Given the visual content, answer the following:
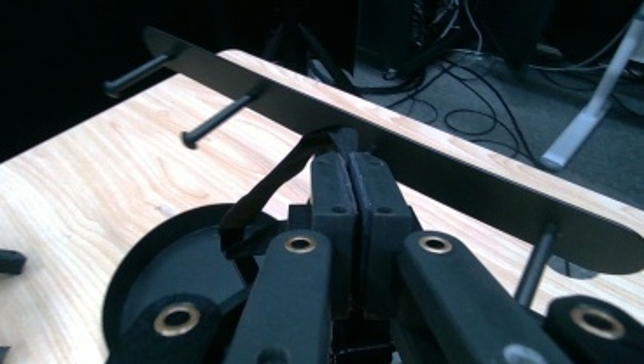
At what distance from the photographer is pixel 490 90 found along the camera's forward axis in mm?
1567

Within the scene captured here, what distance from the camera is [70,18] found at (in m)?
0.848

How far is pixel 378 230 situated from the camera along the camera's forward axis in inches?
3.15

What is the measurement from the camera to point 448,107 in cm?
150.3

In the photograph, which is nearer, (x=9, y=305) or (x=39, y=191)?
(x=9, y=305)

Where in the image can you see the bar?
[434,167]

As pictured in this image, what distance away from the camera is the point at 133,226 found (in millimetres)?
370

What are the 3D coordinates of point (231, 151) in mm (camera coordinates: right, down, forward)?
(-105, -36, 438)

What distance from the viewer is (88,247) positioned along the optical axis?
13.99 inches

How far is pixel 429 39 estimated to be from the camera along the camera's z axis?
1.654 metres

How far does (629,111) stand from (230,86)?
5.646ft

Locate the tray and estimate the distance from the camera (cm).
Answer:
(132, 268), 31.5 cm

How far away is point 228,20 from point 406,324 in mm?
1398

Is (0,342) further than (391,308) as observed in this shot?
Yes

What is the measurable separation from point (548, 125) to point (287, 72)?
47.63 inches

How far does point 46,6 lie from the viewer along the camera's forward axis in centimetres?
80.0

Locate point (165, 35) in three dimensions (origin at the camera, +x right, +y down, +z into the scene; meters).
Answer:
(-0.084, -0.079, 0.200)

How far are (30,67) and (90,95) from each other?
145 mm

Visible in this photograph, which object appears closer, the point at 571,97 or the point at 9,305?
the point at 9,305

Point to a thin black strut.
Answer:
(259, 198)
